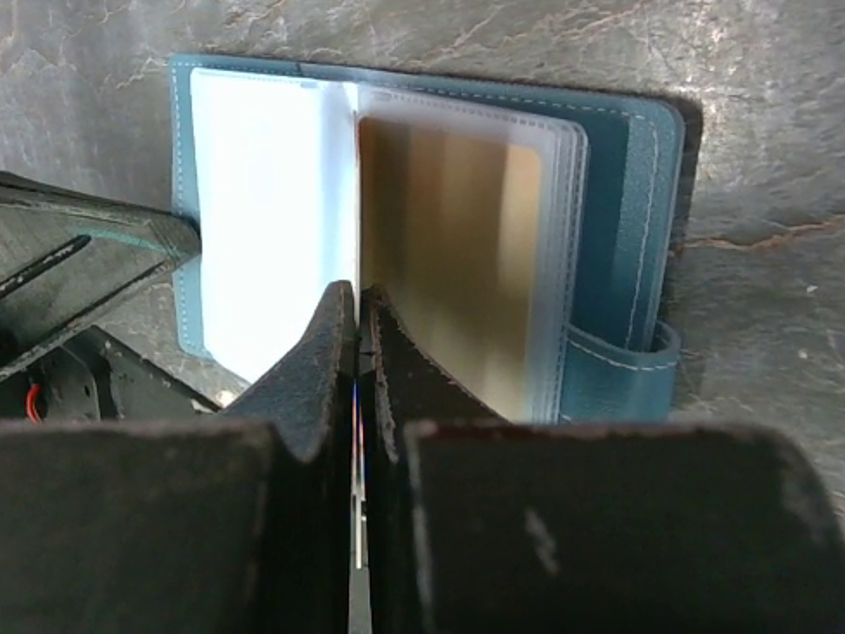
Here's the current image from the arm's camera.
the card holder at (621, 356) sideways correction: 51 mm to the right
